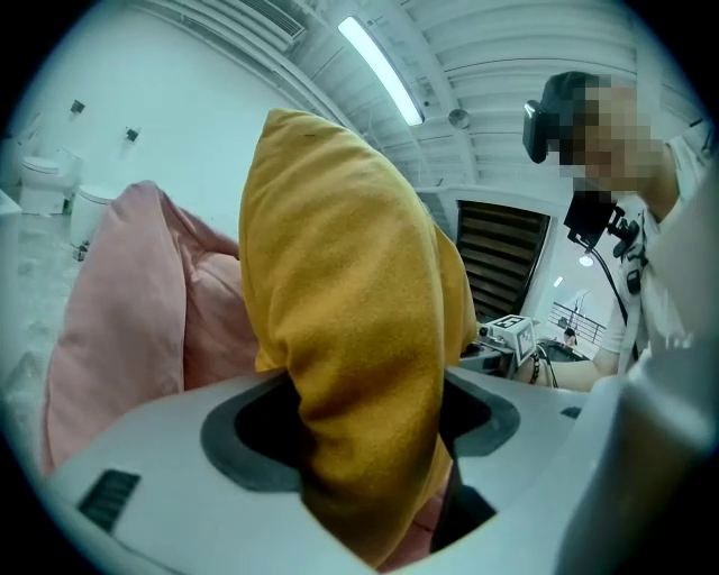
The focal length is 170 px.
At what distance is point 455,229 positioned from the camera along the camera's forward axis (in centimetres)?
277.3

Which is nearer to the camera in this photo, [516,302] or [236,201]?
[236,201]

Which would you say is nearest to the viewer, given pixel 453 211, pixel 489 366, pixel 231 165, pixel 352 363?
pixel 352 363

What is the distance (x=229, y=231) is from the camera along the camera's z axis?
5.001ft

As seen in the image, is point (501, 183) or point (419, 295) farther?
point (501, 183)

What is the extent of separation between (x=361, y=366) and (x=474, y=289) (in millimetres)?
3553

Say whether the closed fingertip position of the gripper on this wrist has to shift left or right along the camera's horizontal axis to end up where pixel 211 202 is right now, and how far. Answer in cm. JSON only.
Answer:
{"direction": "left", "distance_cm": 171.2}

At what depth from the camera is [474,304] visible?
3.014 meters

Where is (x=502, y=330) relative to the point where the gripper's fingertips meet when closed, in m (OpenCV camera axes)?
(0.232, 0.023, 0.125)

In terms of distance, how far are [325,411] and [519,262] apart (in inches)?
120.65

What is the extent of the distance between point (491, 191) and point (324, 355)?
2516 mm

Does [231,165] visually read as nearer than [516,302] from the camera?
Yes

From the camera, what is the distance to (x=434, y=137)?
1.582 metres

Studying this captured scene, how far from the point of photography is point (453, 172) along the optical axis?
6.360 feet

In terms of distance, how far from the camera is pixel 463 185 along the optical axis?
1.822m

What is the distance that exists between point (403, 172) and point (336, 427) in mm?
3164

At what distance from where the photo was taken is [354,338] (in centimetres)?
6.6

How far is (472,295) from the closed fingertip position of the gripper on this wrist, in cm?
359.4

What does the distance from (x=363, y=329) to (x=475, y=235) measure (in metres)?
3.101

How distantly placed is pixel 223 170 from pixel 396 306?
2.445 metres

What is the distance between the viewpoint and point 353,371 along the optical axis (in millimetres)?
66

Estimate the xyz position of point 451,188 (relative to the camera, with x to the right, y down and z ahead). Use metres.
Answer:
(1.224, -1.341, 1.983)

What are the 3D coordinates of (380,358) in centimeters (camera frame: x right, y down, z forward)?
(0.8, 3.0, 6.6)

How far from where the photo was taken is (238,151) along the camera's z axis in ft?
4.567

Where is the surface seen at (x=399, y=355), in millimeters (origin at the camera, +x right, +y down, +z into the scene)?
(16, 29, 67)

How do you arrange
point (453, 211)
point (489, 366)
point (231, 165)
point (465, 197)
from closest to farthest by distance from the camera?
point (489, 366)
point (231, 165)
point (465, 197)
point (453, 211)

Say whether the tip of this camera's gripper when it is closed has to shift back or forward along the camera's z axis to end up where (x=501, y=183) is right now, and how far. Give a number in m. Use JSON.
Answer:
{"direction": "forward", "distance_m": 1.432}
